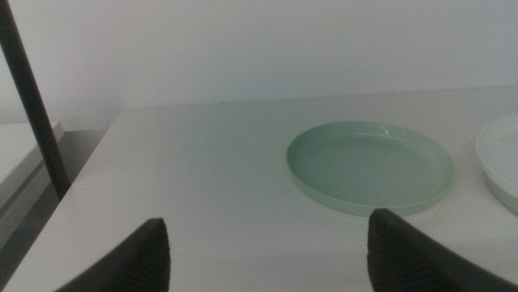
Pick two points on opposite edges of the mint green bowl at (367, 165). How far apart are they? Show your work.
Physical size ≈ 17.8 cm
Opposite edges: (290, 168), (453, 168)
Size in the image = 453 - 290 = 163 px
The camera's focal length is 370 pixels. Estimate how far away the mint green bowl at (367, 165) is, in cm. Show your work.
Distance from the camera = focal length * physical size / size in the image = 370 * 17.8 / 163 = 40.4 cm
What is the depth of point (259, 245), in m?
0.335
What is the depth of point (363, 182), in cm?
40.8
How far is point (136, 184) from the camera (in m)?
0.430
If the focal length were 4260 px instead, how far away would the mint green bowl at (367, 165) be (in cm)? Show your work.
Distance from the camera = focal length * physical size / size in the image = 4260 * 17.8 / 163 = 465.2 cm
